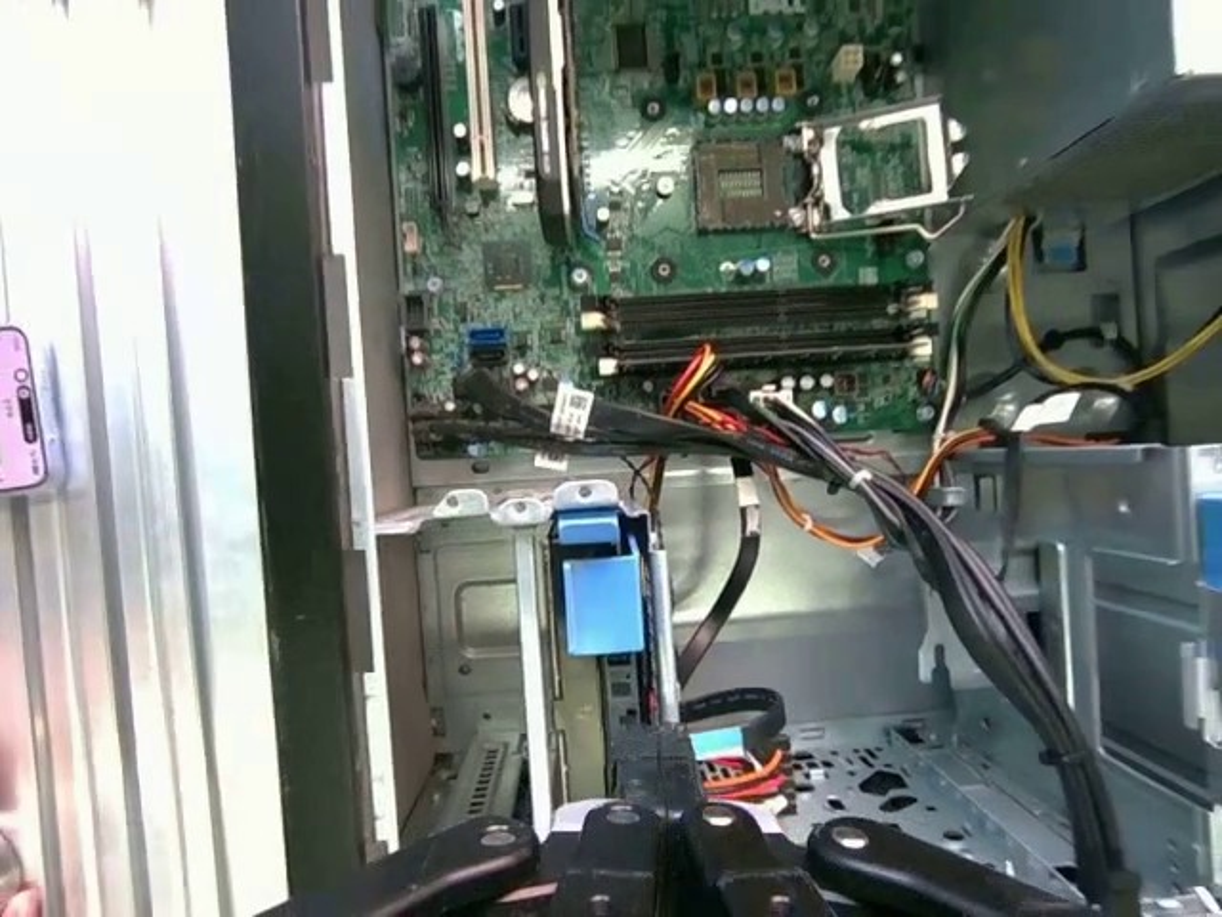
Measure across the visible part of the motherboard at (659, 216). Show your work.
Physical span: about 23.2 cm
Endpoints: (398, 216), (907, 216)
Span in the image = 907 - 398 = 509 px
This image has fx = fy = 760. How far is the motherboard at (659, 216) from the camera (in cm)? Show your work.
Distance from the camera = focal length * physical span / span in the image = 760 * 23.2 / 509 = 34.6 cm
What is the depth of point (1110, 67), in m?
0.239
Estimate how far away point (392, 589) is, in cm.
30.7
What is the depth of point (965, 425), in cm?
36.0
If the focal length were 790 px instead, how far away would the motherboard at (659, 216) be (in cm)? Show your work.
Distance from the camera = focal length * physical span / span in the image = 790 * 23.2 / 509 = 36.0 cm
